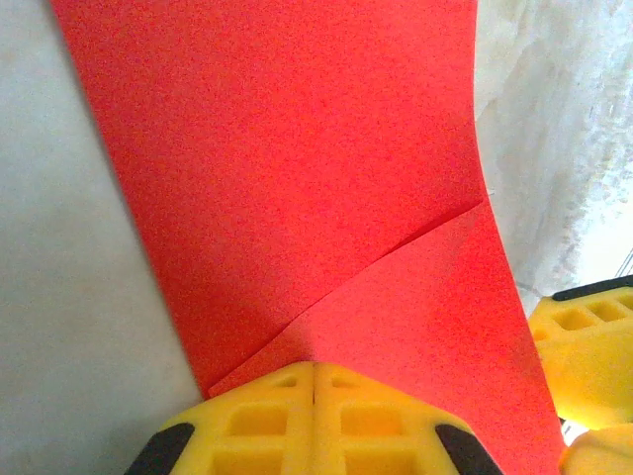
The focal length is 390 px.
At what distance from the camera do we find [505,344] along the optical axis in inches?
5.38

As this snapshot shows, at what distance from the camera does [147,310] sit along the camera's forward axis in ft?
0.20

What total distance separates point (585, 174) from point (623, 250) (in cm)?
25.9

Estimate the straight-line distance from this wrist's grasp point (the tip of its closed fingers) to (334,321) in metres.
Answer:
0.02

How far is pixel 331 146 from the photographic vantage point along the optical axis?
8.0 cm

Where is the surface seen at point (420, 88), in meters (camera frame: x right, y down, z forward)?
(0.027, -0.037, 0.094)

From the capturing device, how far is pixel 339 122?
80 millimetres

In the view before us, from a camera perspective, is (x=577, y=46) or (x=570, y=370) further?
(x=577, y=46)

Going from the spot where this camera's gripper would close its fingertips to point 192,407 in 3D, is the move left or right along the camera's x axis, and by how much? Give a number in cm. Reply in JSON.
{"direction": "left", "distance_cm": 2.2}

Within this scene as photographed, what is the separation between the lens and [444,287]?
12.7cm

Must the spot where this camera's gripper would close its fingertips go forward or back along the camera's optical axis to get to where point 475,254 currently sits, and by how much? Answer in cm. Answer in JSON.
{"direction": "forward", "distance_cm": 4.2}

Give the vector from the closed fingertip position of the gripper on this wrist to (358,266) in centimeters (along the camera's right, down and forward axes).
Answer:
(1.1, -2.8, 0.2)

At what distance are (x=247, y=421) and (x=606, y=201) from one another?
0.31 metres

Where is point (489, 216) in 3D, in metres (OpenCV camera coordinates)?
(0.063, -0.009, 0.135)

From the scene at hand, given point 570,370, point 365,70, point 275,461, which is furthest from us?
point 570,370

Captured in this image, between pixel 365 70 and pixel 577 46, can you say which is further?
pixel 577 46

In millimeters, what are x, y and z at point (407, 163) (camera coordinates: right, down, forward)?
(25, -19, 98)

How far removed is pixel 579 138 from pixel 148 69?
8.38 inches

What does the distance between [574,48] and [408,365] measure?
0.473 feet

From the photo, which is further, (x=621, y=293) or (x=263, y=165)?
(x=621, y=293)

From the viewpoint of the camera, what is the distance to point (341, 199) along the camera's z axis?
86 mm

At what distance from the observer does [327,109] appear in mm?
77

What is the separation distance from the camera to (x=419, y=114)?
0.10m

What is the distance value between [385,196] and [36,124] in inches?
2.81

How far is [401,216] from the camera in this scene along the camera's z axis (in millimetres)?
102

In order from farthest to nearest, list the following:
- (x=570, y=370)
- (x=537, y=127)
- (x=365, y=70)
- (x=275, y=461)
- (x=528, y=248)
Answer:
(x=528, y=248) > (x=537, y=127) > (x=570, y=370) > (x=365, y=70) > (x=275, y=461)
